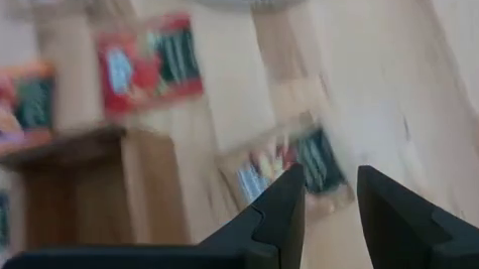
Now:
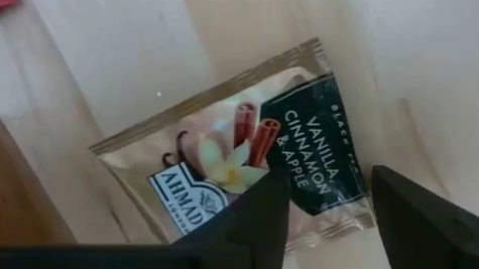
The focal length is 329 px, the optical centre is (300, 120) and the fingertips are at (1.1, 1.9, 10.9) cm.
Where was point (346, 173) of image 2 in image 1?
[330, 176]
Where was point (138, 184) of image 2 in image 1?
[231, 174]
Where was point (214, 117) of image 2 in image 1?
[267, 143]
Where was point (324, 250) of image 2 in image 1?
[320, 229]
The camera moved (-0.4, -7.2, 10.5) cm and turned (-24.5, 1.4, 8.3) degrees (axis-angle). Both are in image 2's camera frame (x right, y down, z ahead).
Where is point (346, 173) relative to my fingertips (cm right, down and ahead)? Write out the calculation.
Same point in image 1: (330, 176)
Lens distortion: small
Without the rotation = (330, 176) rotated by (24.5, -1.4, -8.3) degrees = (320, 29)
Parallax in y = 29 - 173 = -144 px
Pixels from centre = 29 - 120 = -91 px
Depth = (focal length * move down - pixels from centre * move ahead) / parallax = (329 * (-7.2) - (-91) * 10.5) / (-144) = (-2368.8 - (-955.5)) / (-144) = -1413.3 / (-144) = 9.8 cm
Right of the camera = (x - centre x) * depth / focal length = (346 - 300) * 9.8 / 329 = 1.4 cm
Down from the camera = (y - centre y) * depth / focal length = (173 - 120) * 9.8 / 329 = 1.6 cm
Offset = (right, down, depth) - fingertips = (1.4, 1.6, 9.8) - (1.1, 1.9, 10.9) = (0.3, -0.3, -1.1) cm
Between the fingers? yes
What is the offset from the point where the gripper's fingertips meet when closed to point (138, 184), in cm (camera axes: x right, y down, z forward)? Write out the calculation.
Same point in image 1: (231, 174)
Lens distortion: small
Without the rotation = (231, 174) rotated by (24.5, -1.4, -8.3) degrees = (220, 42)
Parallax in y = 42 - 184 = -142 px
Pixels from centre = 42 - 120 = -78 px
Depth = (focal length * move down - pixels from centre * move ahead) / parallax = (329 * (-7.2) - (-78) * 10.5) / (-142) = (-2368.8 - (-819)) / (-142) = -1549.8 / (-142) = 10.9 cm
Right of the camera = (x - centre x) * depth / focal length = (138 - 300) * 10.9 / 329 = -5.4 cm
Down from the camera = (y - centre y) * depth / focal length = (184 - 120) * 10.9 / 329 = 2.1 cm
Offset = (right, down, depth) - fingertips = (-5.4, 2.1, 10.9) - (1.1, 1.9, 10.9) = (-6.5, 0.2, 0.0) cm
Between the fingers? no
